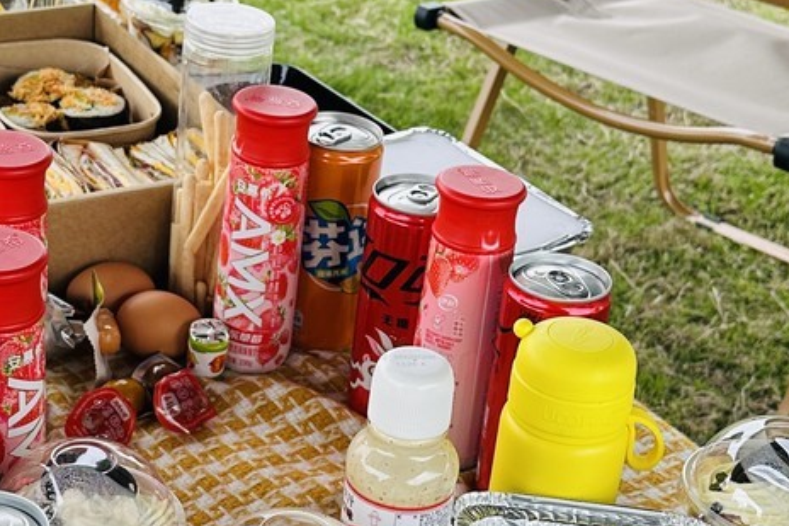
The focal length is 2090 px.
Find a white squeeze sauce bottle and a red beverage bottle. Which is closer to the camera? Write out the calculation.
White squeeze sauce bottle: at (405, 492), depth ≈ 93.8 cm
Red beverage bottle: at (468, 286), depth ≈ 103.2 cm
Depths: 93.8 < 103.2
Closer to the camera: white squeeze sauce bottle
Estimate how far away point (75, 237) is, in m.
1.200
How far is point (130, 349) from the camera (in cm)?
119.4
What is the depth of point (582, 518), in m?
0.948
